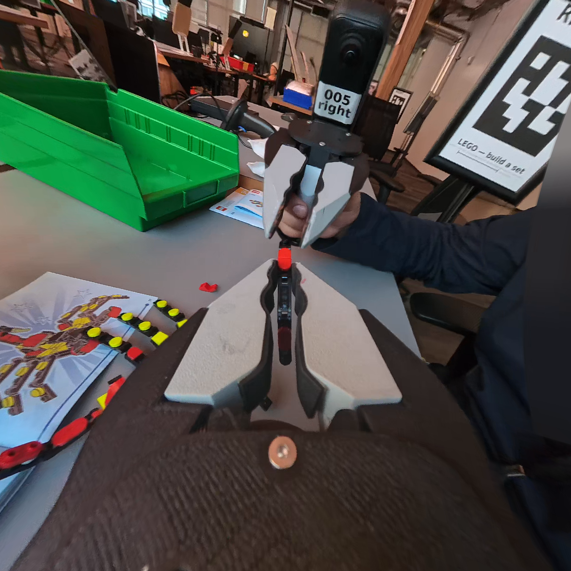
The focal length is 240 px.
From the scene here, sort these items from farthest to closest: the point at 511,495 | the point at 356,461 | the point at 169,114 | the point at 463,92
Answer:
the point at 463,92 → the point at 169,114 → the point at 511,495 → the point at 356,461

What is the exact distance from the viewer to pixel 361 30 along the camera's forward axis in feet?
0.552

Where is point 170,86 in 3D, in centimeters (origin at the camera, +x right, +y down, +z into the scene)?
(-37.2, -64.3, 77.5)

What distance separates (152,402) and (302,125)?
0.251m

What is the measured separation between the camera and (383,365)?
0.073 metres

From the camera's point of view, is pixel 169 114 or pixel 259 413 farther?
pixel 169 114

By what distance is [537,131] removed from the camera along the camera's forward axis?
0.500 m

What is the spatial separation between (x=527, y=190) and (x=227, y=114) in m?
0.768

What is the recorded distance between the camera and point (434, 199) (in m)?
1.036

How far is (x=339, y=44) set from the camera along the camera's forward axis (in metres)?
0.179

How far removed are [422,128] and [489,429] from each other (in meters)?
6.374

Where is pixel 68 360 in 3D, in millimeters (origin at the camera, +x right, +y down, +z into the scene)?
(-155, 54, 171)

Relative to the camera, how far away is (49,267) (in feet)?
0.755

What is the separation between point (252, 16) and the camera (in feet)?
16.044

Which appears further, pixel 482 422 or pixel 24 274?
pixel 482 422

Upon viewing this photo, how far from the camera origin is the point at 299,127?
8.90 inches

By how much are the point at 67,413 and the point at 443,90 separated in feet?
22.811
